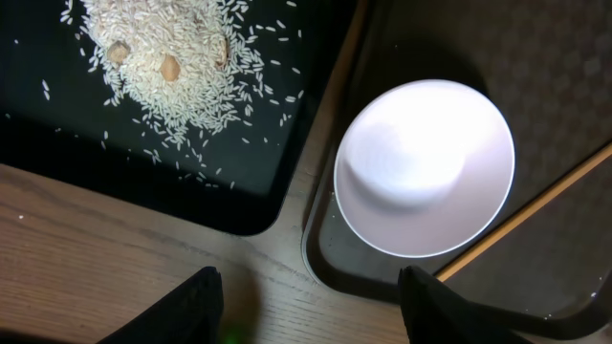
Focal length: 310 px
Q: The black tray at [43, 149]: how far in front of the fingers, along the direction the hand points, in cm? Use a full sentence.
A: The forward offset of the black tray at [43, 149] from the gripper's fingertips along the tool axis is 14.4 cm.
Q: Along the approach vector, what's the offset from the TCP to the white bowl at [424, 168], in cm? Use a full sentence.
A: Moving straight along its axis, the tool tip reaches the level of the white bowl at [424, 168] after 14.9 cm.
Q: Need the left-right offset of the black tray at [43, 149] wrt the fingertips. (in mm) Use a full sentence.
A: Relative to the jaws, the side-to-side position of the black tray at [43, 149] is 199 mm left.
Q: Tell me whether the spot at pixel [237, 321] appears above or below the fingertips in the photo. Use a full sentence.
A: The spot at pixel [237, 321] appears below the fingertips in the photo.
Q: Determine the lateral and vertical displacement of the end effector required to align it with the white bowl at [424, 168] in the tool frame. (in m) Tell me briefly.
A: Move the gripper 0.091 m right and 0.032 m down.
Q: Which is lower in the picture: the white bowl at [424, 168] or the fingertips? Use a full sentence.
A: The fingertips are lower in the picture.
